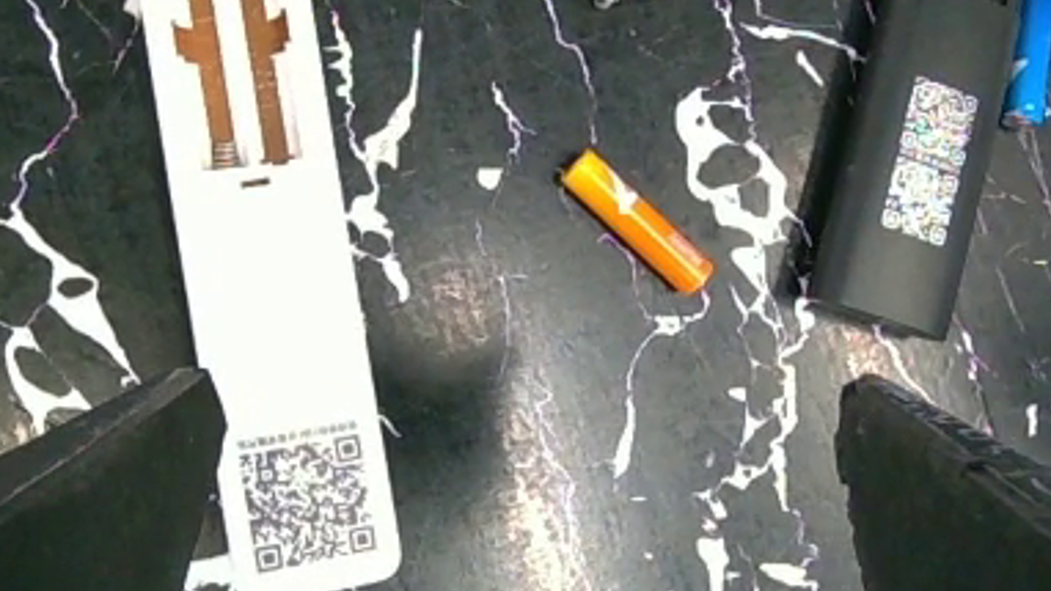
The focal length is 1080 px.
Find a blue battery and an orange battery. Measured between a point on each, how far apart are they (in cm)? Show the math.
Blue battery: at (1030, 83), depth ≈ 28.7 cm
Orange battery: at (595, 185), depth ≈ 25.6 cm
Difference across the image ≈ 12.2 cm
Depth difference = 28.7 - 25.6 = 3.1 cm
Total distance = √(difference across the image² + depth difference²) = √(12.2² + 3.1²) = 12.6 cm
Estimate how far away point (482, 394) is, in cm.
25.6
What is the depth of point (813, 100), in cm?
28.1
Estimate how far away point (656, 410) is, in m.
0.266
